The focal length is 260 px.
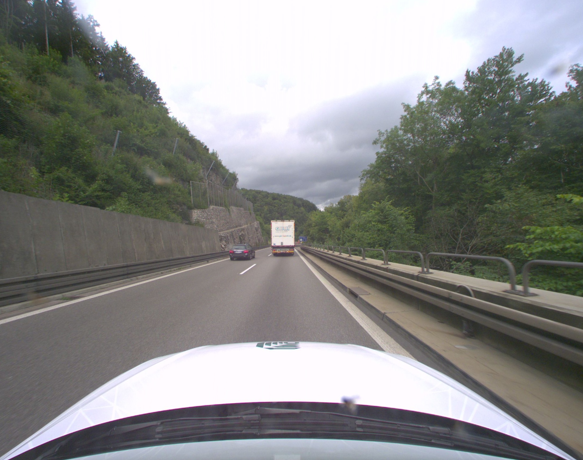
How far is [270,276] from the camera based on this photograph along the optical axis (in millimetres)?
11800

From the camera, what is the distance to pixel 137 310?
5.79 m

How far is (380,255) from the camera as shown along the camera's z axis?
2595 cm

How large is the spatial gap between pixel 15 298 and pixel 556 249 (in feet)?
49.3

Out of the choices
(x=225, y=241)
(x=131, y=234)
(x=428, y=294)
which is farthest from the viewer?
(x=225, y=241)

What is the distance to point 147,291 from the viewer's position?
815cm

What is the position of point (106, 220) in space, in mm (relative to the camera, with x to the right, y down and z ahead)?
(-7795, -381, 10530)

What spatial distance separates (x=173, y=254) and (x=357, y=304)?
13.7 m

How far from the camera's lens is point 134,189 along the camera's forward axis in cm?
1986

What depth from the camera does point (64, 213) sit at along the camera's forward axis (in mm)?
8565

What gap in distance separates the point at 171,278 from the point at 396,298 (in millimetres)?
9210

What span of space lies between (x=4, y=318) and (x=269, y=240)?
22777 mm

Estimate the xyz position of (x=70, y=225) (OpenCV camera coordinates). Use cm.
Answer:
(-775, -16, 870)

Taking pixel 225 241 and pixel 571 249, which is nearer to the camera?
pixel 571 249

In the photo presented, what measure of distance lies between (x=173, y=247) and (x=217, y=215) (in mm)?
17131

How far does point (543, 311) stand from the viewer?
2723mm

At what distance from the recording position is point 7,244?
6.54 meters

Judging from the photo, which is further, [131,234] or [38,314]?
[131,234]

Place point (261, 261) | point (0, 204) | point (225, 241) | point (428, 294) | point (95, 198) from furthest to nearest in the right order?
point (225, 241) → point (261, 261) → point (95, 198) → point (0, 204) → point (428, 294)

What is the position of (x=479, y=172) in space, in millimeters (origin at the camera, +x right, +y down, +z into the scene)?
(14883, -4457, 22262)

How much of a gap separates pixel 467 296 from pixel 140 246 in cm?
1364

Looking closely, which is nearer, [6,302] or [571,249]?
[6,302]

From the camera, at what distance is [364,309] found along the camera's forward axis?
589 centimetres
